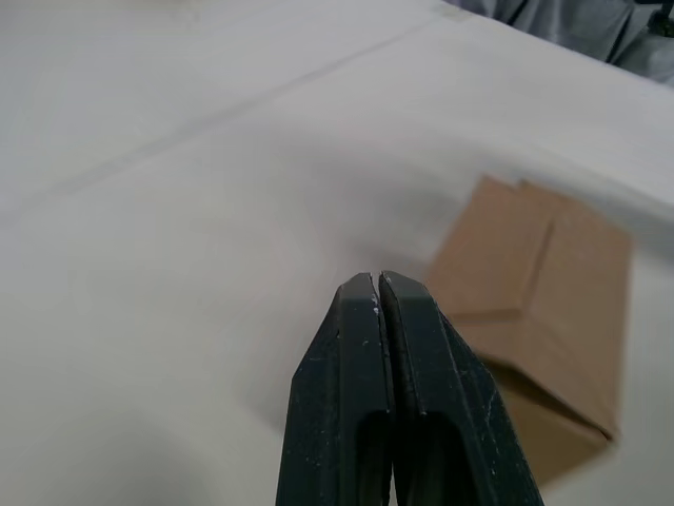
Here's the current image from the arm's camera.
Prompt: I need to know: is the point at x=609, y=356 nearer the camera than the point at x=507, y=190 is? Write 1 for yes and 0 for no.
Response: 1

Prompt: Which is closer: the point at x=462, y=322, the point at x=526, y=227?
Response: point at x=462, y=322

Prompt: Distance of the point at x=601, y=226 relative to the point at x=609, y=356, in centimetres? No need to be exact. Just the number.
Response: 7

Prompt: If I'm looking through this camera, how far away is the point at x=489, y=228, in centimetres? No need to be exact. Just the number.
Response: 17

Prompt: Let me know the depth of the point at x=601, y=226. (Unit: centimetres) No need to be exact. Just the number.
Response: 17

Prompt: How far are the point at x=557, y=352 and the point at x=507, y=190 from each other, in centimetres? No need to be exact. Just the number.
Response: 9

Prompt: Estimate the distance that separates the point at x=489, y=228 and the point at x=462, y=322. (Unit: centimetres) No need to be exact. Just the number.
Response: 6

